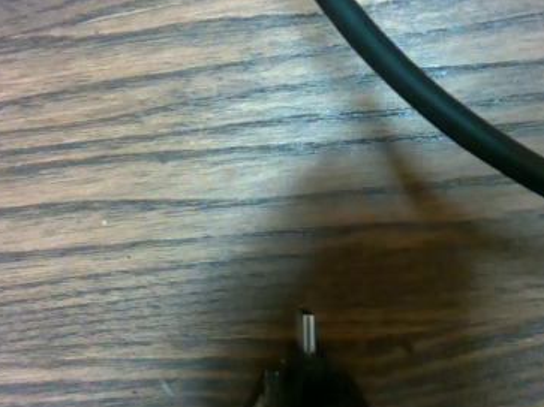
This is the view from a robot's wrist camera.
camera range to the spot at (426, 89) (mm): 90
the spot at (248, 132) z-depth (mm): 100
viewer distance to the spot at (445, 184) (mm): 92
the spot at (53, 32) distance to camera (mm): 108
